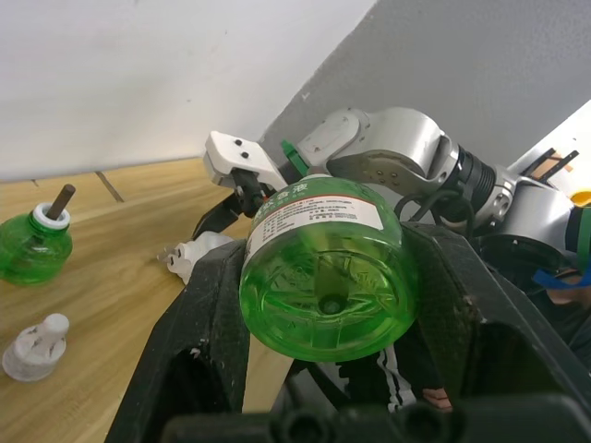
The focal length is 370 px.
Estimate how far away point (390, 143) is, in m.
0.274
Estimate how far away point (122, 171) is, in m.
0.386
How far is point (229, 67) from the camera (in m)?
0.448
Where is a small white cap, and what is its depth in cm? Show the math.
Position in the image: (36, 334)
Edges: (20, 333), (57, 362)
Size in the image = √((57 - 20)² + (362 - 333)²) = 47 px
Physical size ≈ 2.5 cm
Depth = focal length · physical size / size in the image = 370 · 2.5 / 47 = 19.7 cm
